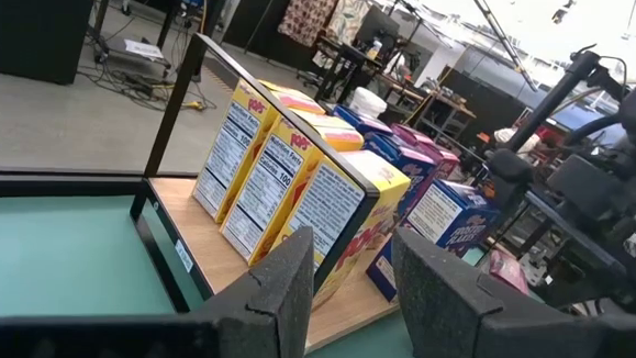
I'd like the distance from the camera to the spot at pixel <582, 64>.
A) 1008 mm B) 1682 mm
A)
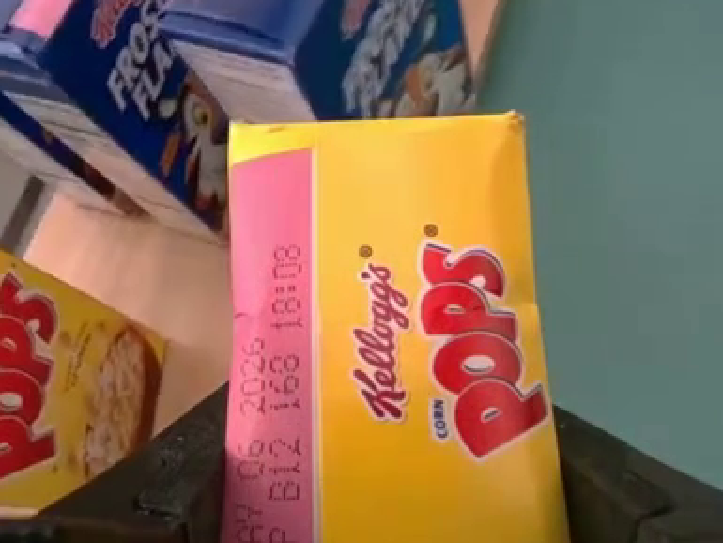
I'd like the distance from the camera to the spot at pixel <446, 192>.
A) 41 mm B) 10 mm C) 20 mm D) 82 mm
D)
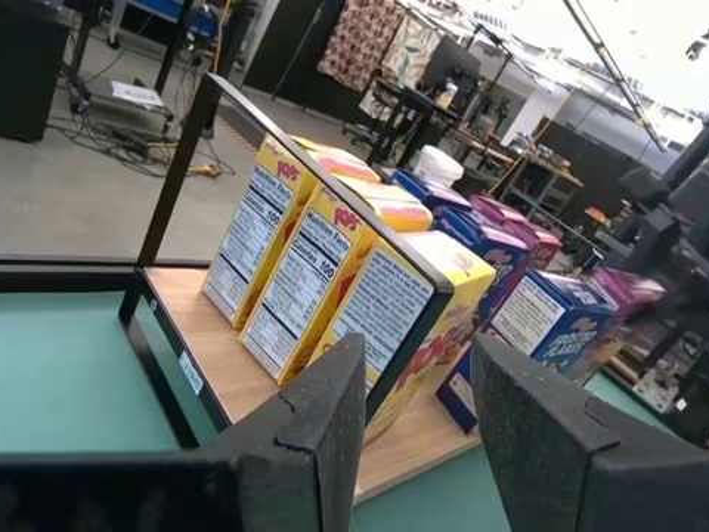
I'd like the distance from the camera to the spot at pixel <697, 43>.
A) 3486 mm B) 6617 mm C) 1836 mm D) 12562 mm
A)
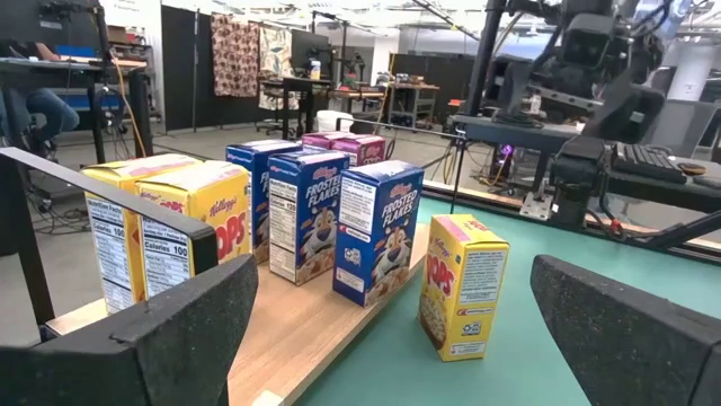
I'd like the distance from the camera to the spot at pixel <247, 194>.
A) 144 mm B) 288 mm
B)
